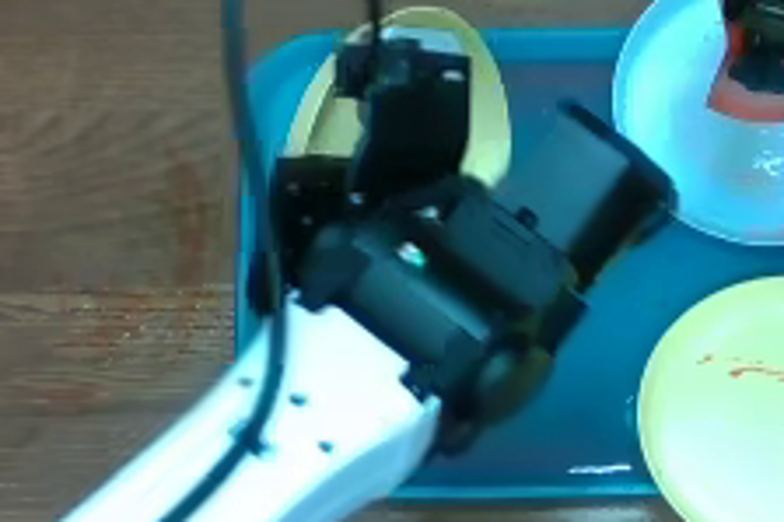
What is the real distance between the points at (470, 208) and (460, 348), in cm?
9.0
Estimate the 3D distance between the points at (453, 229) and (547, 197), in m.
0.037
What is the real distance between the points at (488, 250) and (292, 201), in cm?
10.9
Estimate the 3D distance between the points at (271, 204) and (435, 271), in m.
0.145
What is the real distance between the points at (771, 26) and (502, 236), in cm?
22.5
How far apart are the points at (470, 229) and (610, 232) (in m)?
0.057
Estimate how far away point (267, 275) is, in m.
0.674
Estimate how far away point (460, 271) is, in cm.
54.2
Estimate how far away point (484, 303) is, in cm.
53.5
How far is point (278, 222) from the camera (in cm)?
66.5
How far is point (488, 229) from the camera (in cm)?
59.4
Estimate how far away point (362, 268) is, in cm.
53.4
